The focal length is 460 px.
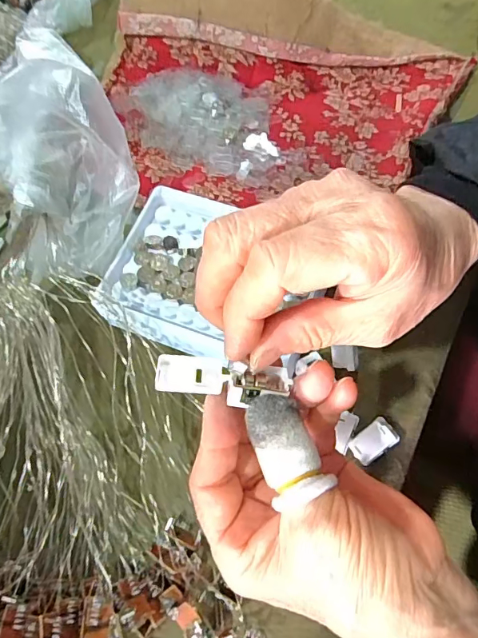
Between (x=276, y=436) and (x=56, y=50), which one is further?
(x=56, y=50)

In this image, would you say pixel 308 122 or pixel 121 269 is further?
pixel 308 122

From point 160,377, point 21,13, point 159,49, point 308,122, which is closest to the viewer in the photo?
point 160,377

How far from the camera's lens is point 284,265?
0.512 feet

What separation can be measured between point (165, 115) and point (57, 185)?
4.53 inches

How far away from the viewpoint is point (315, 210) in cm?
16.6

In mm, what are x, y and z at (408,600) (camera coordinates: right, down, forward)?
(64, 105, 162)

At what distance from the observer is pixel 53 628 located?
0.696 ft

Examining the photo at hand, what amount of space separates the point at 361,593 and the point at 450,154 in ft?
0.689

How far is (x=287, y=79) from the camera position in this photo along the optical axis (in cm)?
38.5

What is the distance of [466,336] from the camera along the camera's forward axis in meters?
0.374

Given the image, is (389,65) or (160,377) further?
(389,65)

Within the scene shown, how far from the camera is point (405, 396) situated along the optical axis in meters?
0.280

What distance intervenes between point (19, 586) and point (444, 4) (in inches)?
21.32

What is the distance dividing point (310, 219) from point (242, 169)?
205 mm

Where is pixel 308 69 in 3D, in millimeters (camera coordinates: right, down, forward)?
(59, -200, 385)

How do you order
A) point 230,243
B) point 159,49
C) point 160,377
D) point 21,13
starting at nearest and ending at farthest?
point 230,243 < point 160,377 < point 159,49 < point 21,13

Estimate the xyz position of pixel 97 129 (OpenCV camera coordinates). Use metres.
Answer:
(-0.086, -0.116, 0.304)

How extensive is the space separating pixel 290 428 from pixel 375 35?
13.89 inches

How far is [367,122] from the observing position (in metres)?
0.358

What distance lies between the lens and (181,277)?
0.296 meters

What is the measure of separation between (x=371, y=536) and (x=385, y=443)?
0.094 metres

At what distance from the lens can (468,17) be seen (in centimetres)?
41.8
